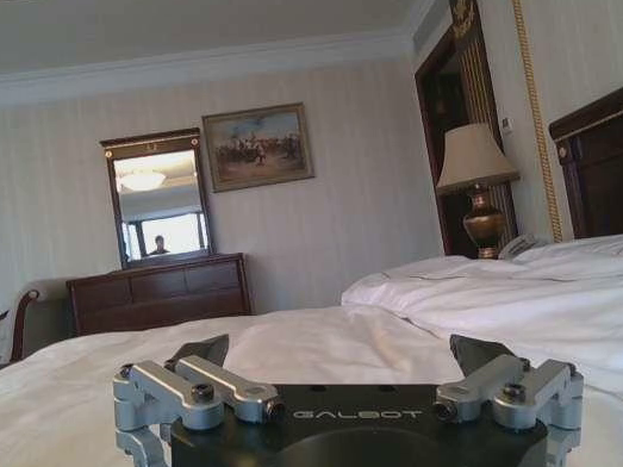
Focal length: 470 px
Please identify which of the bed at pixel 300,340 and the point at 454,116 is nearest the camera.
The bed at pixel 300,340 is closest.
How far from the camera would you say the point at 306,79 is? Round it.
That's 3.72 m.
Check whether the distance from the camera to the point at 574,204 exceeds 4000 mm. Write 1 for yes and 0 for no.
0
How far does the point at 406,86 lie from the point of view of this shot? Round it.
Depth: 3.78 m.
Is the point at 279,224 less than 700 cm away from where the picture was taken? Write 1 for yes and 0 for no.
1
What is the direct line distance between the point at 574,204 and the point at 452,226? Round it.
I'd say 1.66 m.
